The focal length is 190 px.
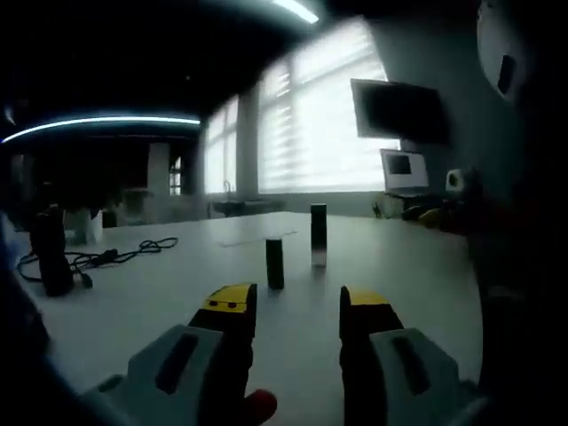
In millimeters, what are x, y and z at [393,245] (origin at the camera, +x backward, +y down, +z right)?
(-438, 108, 278)

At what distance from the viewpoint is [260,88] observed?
2.357m

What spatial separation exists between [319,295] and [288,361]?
0.130m

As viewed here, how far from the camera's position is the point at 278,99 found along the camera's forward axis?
208.7 centimetres

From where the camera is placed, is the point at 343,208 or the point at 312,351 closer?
the point at 312,351

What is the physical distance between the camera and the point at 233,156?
2.874 meters

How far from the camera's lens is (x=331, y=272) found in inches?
12.55

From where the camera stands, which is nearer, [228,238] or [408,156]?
[228,238]

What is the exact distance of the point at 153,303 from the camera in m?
0.183

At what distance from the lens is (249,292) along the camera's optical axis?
0.334 ft

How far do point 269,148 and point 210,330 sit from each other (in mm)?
2294

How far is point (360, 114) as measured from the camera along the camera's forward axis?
0.870m

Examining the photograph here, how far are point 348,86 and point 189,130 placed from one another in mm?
4448

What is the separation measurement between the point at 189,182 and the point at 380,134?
200.41 inches

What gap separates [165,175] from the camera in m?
4.374

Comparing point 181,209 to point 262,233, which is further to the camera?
point 181,209

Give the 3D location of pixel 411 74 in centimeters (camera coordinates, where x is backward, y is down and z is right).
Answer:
(-92.2, -96.6, 91.1)

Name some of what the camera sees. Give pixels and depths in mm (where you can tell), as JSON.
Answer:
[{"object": "black cable", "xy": [106, 257]}, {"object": "cap", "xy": [275, 264], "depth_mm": 263}, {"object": "white table", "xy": [177, 302], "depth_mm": 203}, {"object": "monitor", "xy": [399, 111], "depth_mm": 814}]
